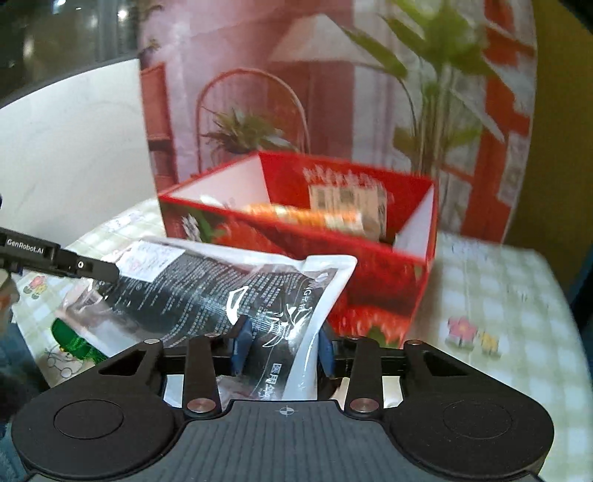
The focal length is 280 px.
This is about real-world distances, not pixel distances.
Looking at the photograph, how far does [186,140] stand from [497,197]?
0.940m

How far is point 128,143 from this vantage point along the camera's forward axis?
103.7 cm

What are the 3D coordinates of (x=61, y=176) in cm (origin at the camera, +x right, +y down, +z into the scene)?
(-99.7, -37.0, 89.5)

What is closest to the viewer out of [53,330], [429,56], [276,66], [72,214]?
[53,330]

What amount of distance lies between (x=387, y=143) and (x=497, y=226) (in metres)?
0.307

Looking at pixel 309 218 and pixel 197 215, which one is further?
pixel 309 218

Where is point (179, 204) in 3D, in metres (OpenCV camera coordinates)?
(-0.120, -0.062, 0.296)

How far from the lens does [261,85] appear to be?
0.618 m

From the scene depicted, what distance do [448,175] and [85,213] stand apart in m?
1.402

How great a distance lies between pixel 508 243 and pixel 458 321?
1.134 feet

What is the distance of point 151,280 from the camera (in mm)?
187

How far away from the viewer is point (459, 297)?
1.083ft

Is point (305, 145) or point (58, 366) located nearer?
point (58, 366)

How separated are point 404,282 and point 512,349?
211mm

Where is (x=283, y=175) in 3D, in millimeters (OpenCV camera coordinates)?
(-3, -147, 469)

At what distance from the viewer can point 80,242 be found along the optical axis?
49.1 cm

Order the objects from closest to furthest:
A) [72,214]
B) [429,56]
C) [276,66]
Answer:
[429,56]
[276,66]
[72,214]

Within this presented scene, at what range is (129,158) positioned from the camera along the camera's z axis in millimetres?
1074

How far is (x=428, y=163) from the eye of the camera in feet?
1.659

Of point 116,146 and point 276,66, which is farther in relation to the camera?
point 116,146

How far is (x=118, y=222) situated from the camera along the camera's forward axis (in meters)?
0.556

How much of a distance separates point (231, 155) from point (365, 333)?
71.1 centimetres

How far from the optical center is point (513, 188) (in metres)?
0.413
